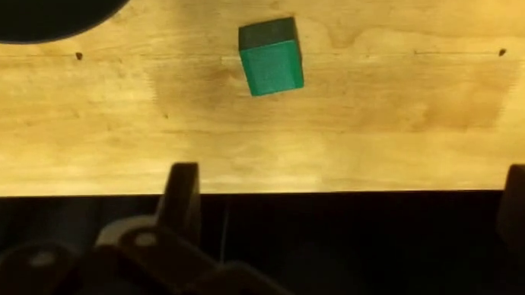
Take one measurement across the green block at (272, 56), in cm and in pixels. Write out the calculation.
Physical span ≈ 4.0 cm
Opposite edges: (241, 62), (299, 51)
Apparent span = sqrt((299 - 241)^2 + (62 - 51)^2) = 59 px
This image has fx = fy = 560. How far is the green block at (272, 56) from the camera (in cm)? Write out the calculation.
Distance = focal length * physical span / apparent span = 560 * 4.0 / 59 = 38.0 cm
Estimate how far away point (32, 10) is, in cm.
32.1
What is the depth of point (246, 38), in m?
0.380
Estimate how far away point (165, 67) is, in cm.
41.4
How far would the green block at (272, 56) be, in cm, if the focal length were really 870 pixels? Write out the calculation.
Distance = focal length * physical span / apparent span = 870 * 4.0 / 59 = 59.0 cm
